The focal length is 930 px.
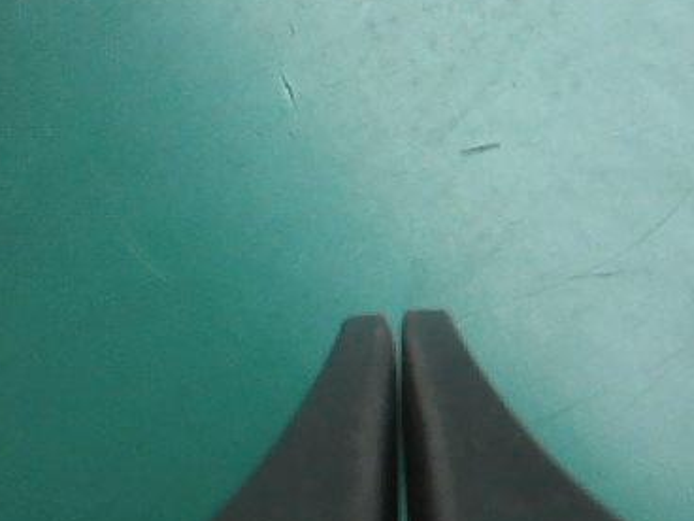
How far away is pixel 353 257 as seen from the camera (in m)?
0.217

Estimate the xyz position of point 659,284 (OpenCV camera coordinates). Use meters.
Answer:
(0.069, 0.005, 0.207)

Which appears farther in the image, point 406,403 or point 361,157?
point 361,157

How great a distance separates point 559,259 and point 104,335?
10.6 cm

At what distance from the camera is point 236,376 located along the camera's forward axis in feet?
0.717

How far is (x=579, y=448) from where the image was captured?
207 mm

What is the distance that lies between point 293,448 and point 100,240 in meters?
0.150

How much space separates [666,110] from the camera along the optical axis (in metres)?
0.209

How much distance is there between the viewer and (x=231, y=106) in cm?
22.3

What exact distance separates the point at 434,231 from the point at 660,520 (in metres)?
0.076

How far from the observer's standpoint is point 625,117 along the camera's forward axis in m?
0.210

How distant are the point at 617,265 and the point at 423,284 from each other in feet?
0.143

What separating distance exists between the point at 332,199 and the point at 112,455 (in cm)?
7.6

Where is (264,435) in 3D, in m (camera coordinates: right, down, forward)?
(-0.018, 0.038, 0.217)

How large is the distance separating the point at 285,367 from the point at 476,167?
6.3 centimetres

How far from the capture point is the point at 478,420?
0.298ft

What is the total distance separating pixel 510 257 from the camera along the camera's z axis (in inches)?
8.33

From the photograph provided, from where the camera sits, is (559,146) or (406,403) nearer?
(406,403)

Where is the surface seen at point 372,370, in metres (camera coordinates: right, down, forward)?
(0.003, 0.012, 0.101)

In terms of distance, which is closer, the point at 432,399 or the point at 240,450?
the point at 432,399

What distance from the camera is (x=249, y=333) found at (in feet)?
0.719
